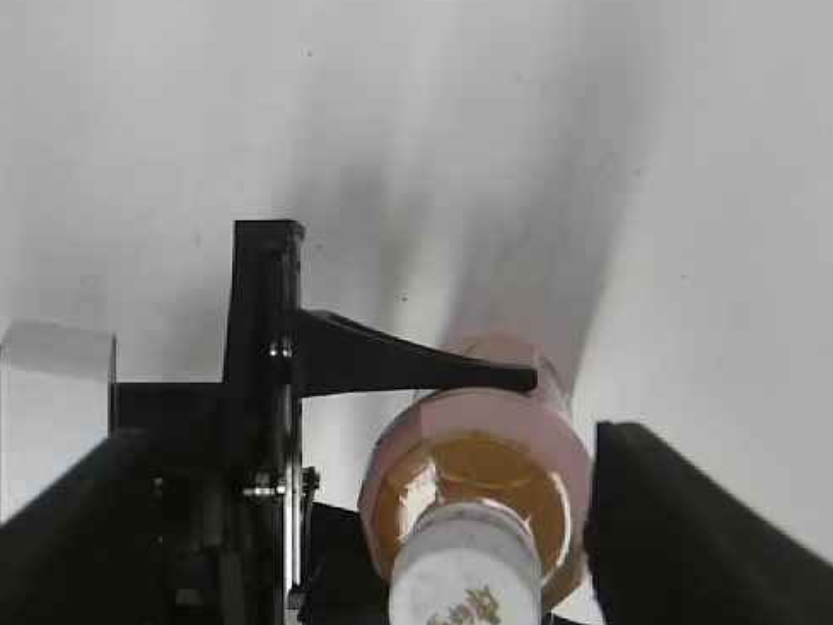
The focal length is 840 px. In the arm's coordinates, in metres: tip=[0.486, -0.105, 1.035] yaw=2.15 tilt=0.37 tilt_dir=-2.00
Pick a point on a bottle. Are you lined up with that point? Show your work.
Bottle: at (473, 501)
Spot straight below the gripper: (456, 351)
Offset right in the image ≈ 0.010 m
Offset up in the image ≈ -0.023 m
Image right, in the arm's axes = (cos(yaw), sin(yaw)) = (cos(2.15), sin(2.15)) = (-0.547, 0.837)
Image up, in the arm's axes = (-sin(yaw), cos(yaw)) = (-0.837, -0.547)
Move = offset right · image right + offset up · image up = 0.010 · (-0.547, 0.837) + (-0.023) · (-0.837, -0.547) = (0.014, 0.021) m
Goal = tip + move = (0.486, -0.105) + (0.014, 0.021) = (0.500, -0.084) m
Distance to move = √(0.014² + 0.021²) = 0.025 m
Lined up (within 0.02 m)? 0.025 ≥ 0.02, so no
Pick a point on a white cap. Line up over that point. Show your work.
White cap: at (466, 574)
Spot straight below the gripper: (456, 351)
Offset right in the image ≈ 0.011 m
Offset up in the image ≈ -0.030 m
Image right, in the arm's axes = (cos(yaw), sin(yaw)) = (cos(2.15), sin(2.15)) = (-0.547, 0.837)
Image up, in the arm's axes = (-sin(yaw), cos(yaw)) = (-0.837, -0.547)
Move = offset right · image right + offset up · image up = 0.011 · (-0.547, 0.837) + (-0.030) · (-0.837, -0.547) = (0.019, 0.026) m
Goal = tip + move = (0.486, -0.105) + (0.019, 0.026) = (0.505, -0.079) m
Distance to move = √(0.019² + 0.026²) = 0.032 m
Already lined up (within 0.02 m)? 0.032 ≥ 0.02, so no
